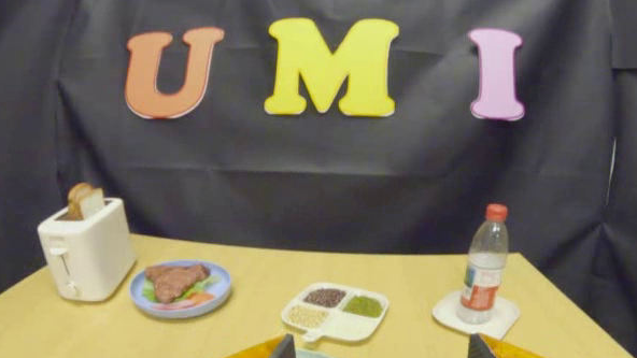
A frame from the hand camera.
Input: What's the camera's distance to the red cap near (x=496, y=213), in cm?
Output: It's 45.6 centimeters away.
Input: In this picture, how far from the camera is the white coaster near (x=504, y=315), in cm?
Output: Its depth is about 47.6 centimeters.
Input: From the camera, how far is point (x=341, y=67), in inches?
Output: The camera is 35.2 inches from point (x=341, y=67).
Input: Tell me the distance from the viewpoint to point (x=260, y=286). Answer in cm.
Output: The depth is 64.4 centimeters.
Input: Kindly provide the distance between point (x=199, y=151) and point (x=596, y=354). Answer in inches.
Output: Just about 40.4 inches.
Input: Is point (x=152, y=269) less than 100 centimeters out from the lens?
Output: yes
